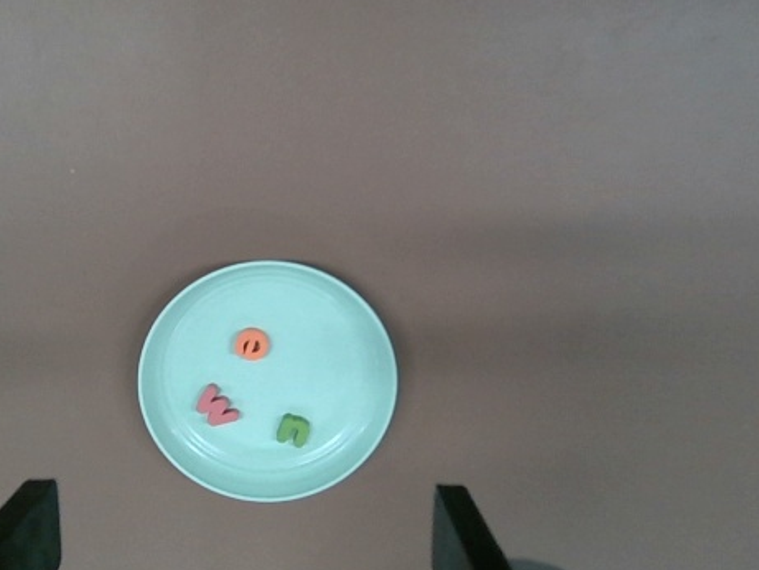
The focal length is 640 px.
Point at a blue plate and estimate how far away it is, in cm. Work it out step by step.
Position in the image: (328, 366)
Endpoints: (139, 381), (395, 381)
Apparent size = 395 - 139 = 256 px
True size ≈ 19.7 cm
Distance from the camera = focal length · true size / apparent size = 640 · 19.7 / 256 = 49.2 cm
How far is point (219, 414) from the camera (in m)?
0.509
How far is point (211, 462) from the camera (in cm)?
51.7
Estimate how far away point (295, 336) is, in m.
0.498
